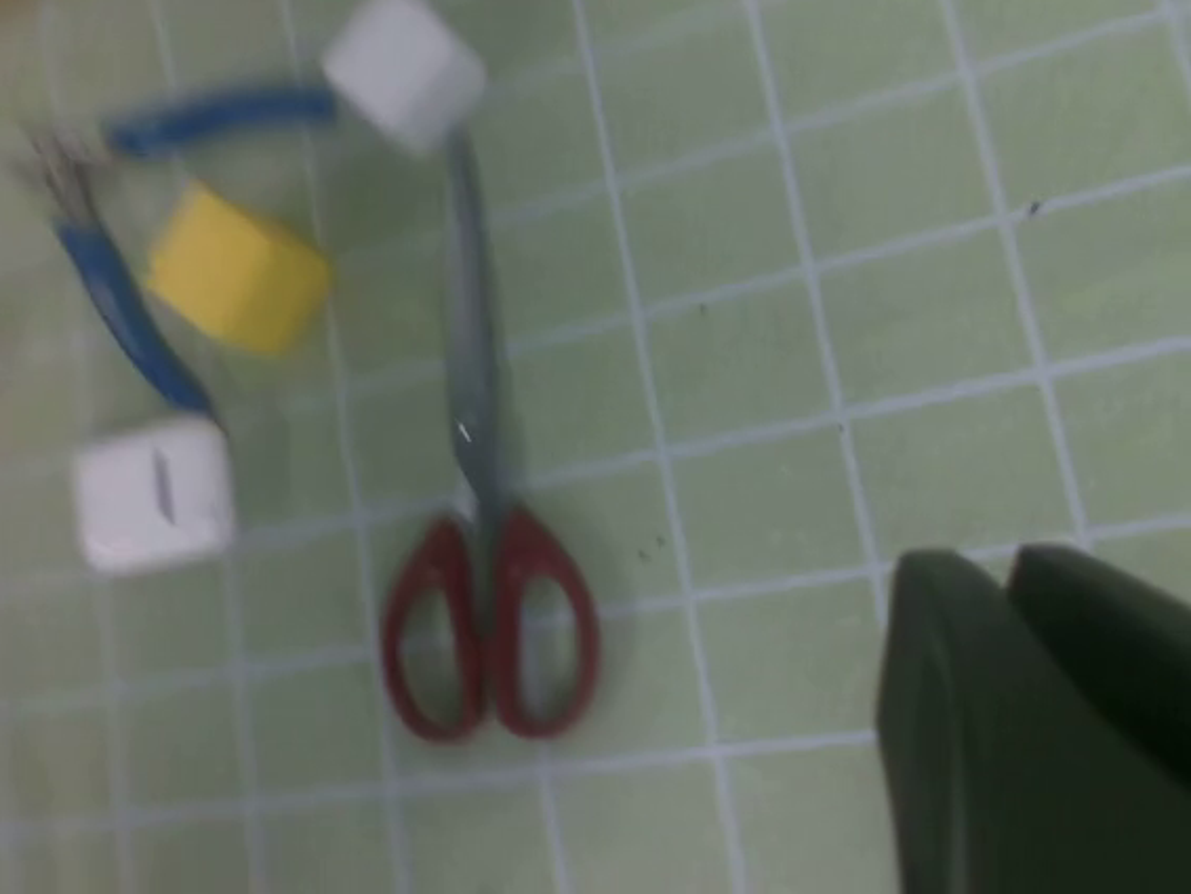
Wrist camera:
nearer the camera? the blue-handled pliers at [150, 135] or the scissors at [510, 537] the scissors
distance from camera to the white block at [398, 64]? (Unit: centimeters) 32.9 centimeters
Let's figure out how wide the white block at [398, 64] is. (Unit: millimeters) 31 millimeters
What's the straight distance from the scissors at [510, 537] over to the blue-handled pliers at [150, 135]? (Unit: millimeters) 187 millimeters
